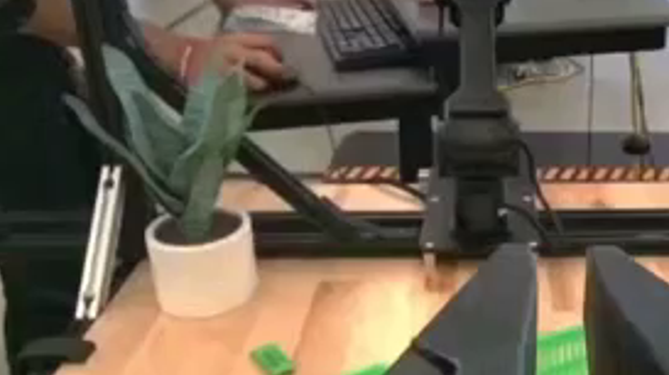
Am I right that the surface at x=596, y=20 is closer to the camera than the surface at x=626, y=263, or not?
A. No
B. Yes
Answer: A.
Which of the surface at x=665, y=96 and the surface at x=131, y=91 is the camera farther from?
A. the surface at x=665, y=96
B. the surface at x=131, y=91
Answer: A.
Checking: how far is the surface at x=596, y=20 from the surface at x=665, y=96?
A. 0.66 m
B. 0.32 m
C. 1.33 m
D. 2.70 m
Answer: D.
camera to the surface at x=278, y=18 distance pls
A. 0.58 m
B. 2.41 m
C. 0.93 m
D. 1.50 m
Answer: D.
